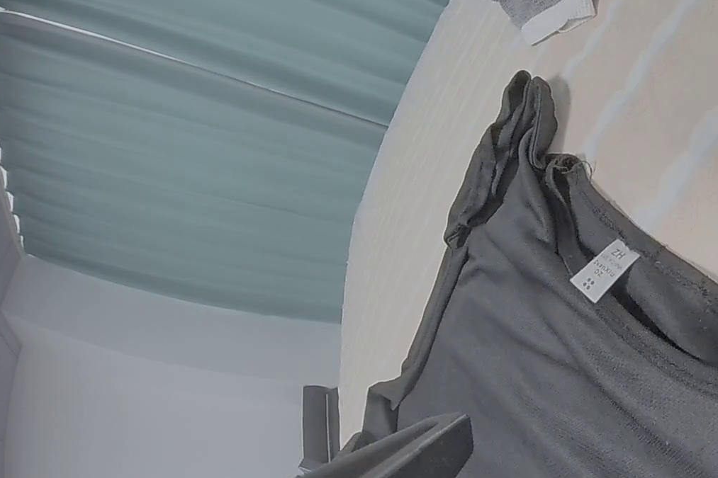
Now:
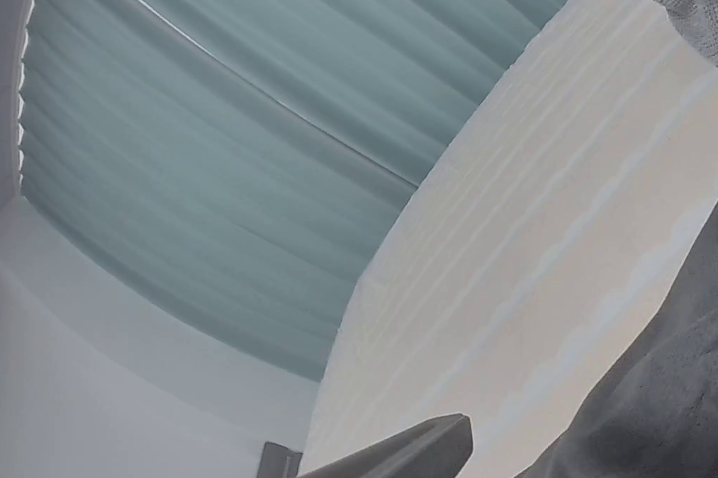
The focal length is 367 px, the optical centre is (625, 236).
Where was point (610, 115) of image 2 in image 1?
[488, 61]
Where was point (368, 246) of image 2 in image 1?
[360, 189]
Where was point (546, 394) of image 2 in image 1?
hidden
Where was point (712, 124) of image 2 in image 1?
[516, 65]
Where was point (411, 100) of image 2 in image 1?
[370, 53]
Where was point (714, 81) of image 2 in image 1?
[522, 39]
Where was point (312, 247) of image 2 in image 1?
[311, 203]
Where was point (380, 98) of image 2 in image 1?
[343, 58]
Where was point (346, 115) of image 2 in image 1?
[316, 79]
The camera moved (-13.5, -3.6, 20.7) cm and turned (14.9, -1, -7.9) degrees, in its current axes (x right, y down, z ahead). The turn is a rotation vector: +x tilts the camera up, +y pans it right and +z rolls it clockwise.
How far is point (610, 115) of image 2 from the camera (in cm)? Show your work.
Same point in image 1: (488, 61)
Lens distortion: too large to triangulate
Estimated depth ≈ 28.2 cm
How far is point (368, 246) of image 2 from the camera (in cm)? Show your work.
Same point in image 1: (360, 189)
Lens distortion: too large to triangulate
Estimated depth ≈ 146.5 cm
